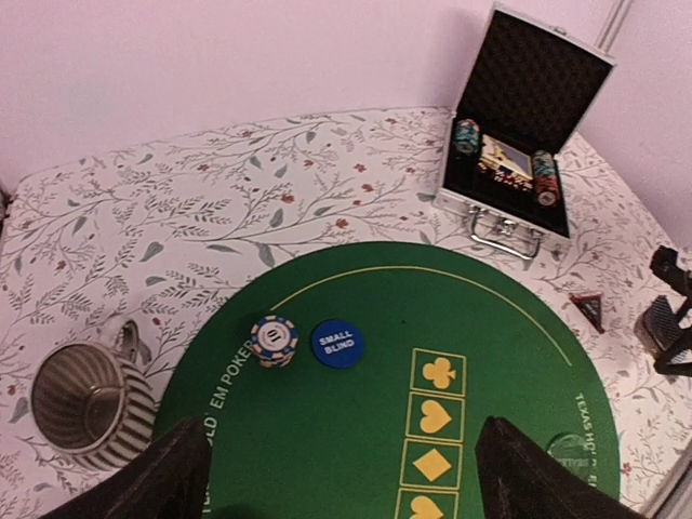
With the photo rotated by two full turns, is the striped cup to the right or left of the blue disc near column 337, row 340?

left

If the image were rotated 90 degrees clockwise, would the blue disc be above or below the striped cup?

below

